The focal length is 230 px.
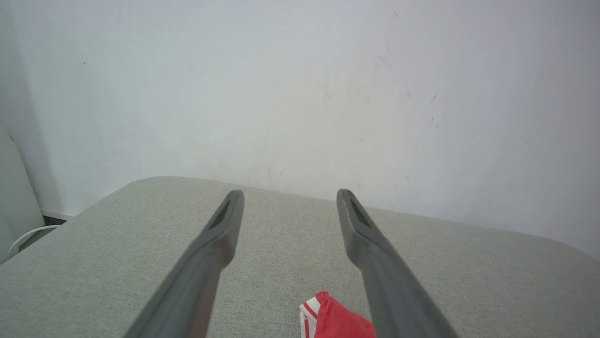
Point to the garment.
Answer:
(328, 314)

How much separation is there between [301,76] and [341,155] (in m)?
0.235

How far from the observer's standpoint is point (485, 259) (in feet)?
1.288

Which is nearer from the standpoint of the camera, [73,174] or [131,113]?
[131,113]

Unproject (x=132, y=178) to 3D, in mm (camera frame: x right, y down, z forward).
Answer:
(-547, -4, 741)

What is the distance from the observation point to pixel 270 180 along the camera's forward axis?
0.706 metres

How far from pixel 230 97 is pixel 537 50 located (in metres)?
0.770

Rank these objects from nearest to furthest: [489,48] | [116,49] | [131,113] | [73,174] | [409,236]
[409,236]
[489,48]
[116,49]
[131,113]
[73,174]

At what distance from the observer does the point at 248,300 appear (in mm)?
257

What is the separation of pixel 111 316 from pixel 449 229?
57.7cm

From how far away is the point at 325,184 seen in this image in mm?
695

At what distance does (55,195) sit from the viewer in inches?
31.49

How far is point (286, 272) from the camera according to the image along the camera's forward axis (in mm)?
299

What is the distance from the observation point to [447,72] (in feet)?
1.807

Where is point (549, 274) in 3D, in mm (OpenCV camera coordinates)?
(441, 168, 378)

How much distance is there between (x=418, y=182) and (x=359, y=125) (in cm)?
24.8

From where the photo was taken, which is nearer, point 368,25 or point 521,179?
point 368,25

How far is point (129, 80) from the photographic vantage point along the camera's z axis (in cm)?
61.6
